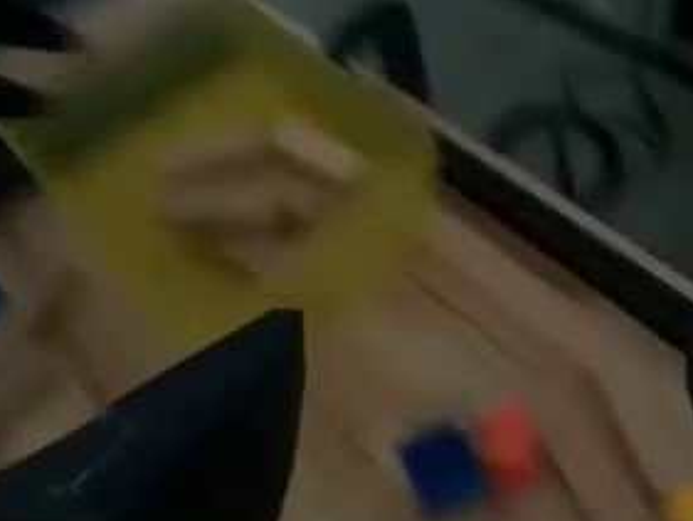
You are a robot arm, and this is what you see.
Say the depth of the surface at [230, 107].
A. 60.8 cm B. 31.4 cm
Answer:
A
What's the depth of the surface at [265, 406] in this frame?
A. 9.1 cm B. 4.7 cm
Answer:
A
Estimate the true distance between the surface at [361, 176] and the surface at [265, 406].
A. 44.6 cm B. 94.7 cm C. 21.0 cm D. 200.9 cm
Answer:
A
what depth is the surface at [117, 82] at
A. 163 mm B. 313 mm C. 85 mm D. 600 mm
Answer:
D
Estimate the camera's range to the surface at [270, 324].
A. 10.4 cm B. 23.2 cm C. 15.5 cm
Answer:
A
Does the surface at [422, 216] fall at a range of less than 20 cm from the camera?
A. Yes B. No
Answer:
B
